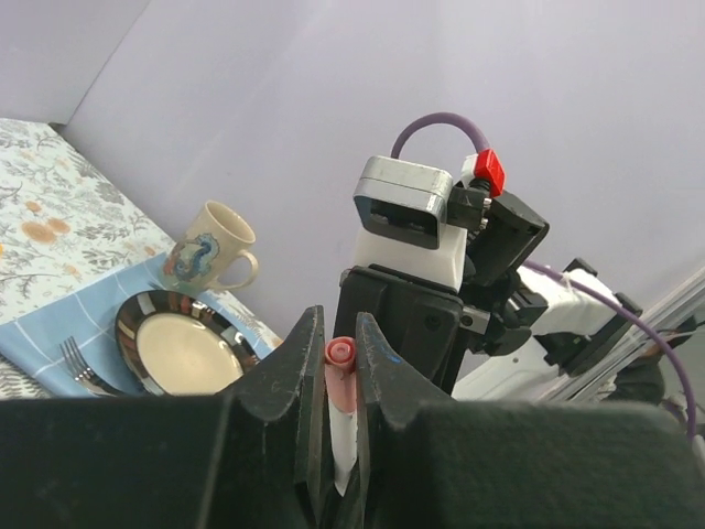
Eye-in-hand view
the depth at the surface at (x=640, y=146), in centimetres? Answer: 72.3 cm
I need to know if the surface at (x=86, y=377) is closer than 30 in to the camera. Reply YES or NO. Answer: YES
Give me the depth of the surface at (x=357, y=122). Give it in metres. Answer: 0.769 m
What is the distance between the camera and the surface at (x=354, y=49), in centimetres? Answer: 74.3 cm
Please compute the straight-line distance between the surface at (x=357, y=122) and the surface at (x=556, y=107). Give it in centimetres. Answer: 34.0 cm
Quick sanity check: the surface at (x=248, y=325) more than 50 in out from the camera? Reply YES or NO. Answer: NO
